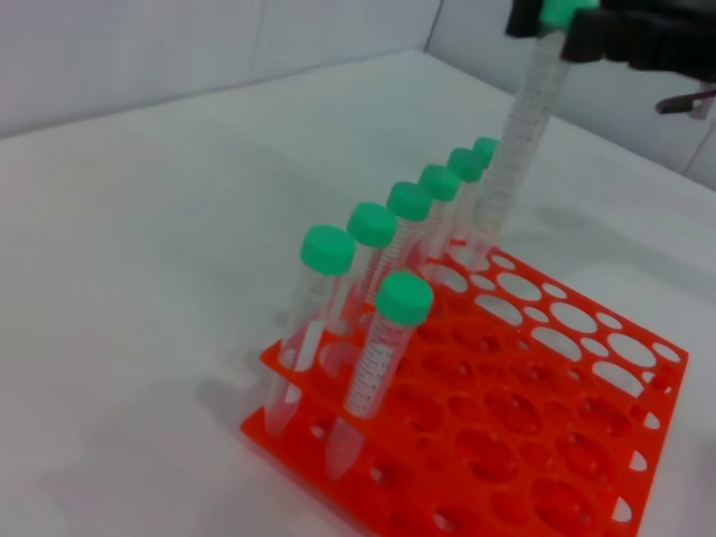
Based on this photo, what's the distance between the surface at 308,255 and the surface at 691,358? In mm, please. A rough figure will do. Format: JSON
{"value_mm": 375}
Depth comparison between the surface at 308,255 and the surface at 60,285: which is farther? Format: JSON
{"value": "surface at 60,285"}
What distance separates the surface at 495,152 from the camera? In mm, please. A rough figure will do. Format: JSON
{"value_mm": 395}
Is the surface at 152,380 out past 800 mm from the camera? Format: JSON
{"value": false}
